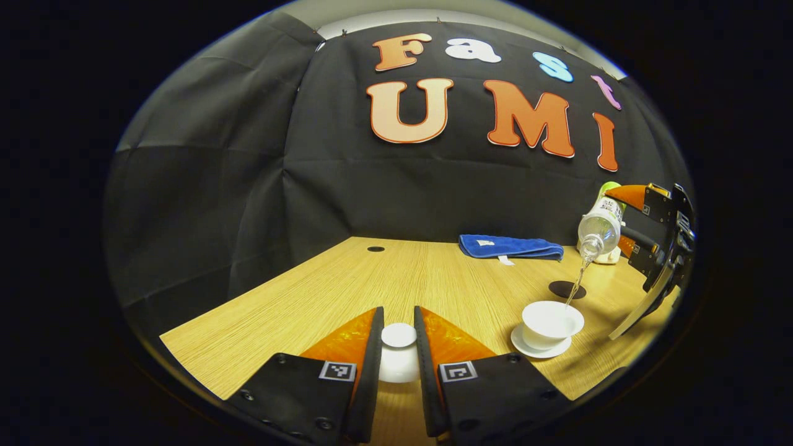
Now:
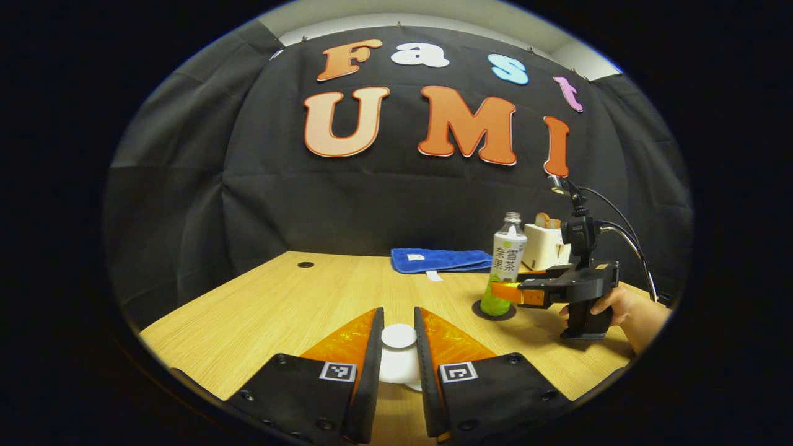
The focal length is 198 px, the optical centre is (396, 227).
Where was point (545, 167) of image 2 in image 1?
[598, 161]
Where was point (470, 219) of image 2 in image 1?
[535, 208]
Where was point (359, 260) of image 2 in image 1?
[429, 246]
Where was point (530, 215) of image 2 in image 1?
[586, 206]
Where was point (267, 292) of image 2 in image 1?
[345, 274]
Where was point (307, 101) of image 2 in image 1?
[370, 90]
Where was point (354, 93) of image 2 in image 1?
[419, 83]
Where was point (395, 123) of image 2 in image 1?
[460, 113]
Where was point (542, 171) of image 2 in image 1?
[596, 164]
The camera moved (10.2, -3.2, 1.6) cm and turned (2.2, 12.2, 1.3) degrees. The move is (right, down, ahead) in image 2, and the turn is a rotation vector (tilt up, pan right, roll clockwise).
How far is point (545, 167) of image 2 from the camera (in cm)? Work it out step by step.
Match in image 1: (598, 161)
Lens distortion: too large to triangulate
Depth by eye ≈ 57.1 cm
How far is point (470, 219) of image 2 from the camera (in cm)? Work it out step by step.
Match in image 1: (535, 208)
Lens distortion: too large to triangulate
Depth by eye ≈ 67.3 cm
